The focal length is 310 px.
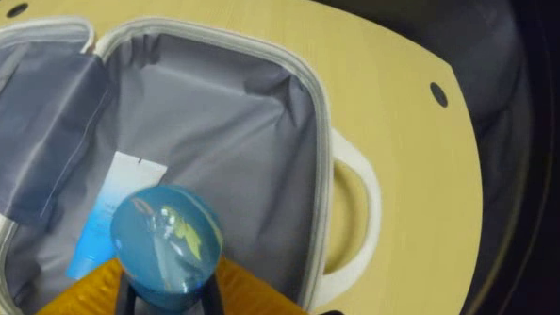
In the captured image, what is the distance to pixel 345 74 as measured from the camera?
436 millimetres

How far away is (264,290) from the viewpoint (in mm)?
113

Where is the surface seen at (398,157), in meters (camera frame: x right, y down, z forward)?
(0.159, 0.002, 0.388)

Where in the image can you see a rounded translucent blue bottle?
[165, 237]

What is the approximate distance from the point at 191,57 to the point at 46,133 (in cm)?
16.7

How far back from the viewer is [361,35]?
0.498m

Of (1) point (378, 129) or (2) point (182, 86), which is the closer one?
(2) point (182, 86)

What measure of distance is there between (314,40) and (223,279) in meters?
0.437

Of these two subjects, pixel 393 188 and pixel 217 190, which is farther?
pixel 393 188

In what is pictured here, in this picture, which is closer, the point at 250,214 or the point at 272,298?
the point at 272,298

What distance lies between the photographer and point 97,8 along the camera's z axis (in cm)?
39.3

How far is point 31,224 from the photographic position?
0.566 ft

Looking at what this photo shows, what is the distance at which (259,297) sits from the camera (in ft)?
0.354

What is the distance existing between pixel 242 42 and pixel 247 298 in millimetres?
249

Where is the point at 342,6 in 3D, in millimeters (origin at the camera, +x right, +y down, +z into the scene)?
(158, -337, 568)

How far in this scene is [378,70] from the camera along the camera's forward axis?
1.512 feet

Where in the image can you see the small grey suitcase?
(212, 119)

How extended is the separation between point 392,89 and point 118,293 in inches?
18.02

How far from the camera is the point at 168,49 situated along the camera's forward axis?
28.1 cm

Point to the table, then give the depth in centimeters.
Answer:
(410, 175), 38.1 centimeters
